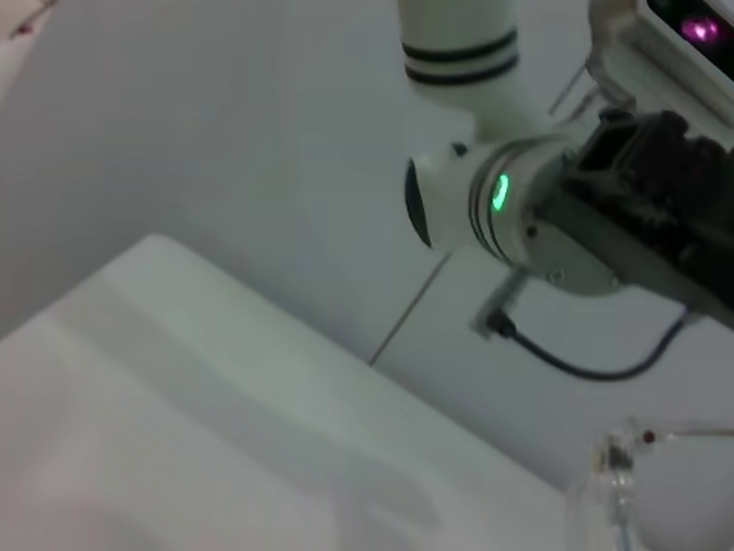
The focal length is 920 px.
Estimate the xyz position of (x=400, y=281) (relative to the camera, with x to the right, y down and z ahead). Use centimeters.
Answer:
(2.8, 0.5, 77.5)

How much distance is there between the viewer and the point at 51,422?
436 mm

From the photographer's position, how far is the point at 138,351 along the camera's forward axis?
54.7cm

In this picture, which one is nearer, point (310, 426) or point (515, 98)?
point (515, 98)

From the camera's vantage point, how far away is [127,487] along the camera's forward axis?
0.426 metres

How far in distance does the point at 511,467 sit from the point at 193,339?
32.8 centimetres

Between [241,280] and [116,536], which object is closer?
[116,536]

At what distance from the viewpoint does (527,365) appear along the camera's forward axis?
789mm

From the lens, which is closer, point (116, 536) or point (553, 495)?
point (116, 536)

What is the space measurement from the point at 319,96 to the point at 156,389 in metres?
0.311

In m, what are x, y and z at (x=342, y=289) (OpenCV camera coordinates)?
(-0.021, 0.012, 0.780)

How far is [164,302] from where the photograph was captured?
0.634 meters

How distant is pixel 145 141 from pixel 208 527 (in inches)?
15.95

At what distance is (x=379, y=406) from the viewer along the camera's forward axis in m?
0.723

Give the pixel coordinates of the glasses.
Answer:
(621, 545)

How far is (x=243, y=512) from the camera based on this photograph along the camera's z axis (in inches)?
18.35

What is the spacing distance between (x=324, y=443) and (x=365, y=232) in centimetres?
22.2

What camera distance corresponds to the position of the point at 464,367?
0.792 m
